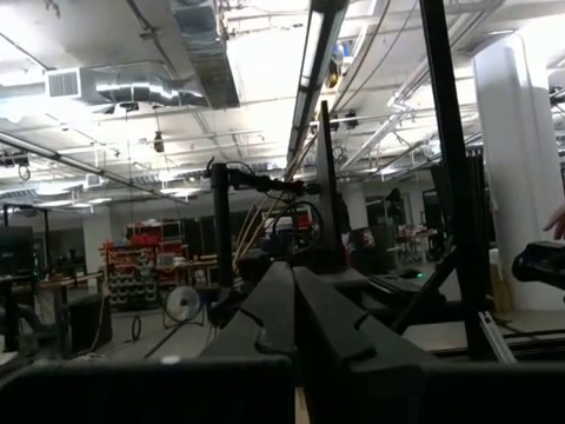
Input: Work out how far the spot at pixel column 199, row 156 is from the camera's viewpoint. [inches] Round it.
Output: Estimated at 188 in.
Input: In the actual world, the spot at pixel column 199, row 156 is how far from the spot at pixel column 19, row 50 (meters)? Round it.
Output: Close to 2.28 m.
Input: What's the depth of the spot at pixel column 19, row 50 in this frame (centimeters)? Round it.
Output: Roughly 278 cm from the viewpoint.
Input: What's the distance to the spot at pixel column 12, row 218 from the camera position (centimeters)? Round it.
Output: Approximately 438 cm.
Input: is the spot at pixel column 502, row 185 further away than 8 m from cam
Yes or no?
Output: no
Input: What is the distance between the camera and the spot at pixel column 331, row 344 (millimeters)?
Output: The camera is 67 mm from the spot at pixel column 331, row 344.
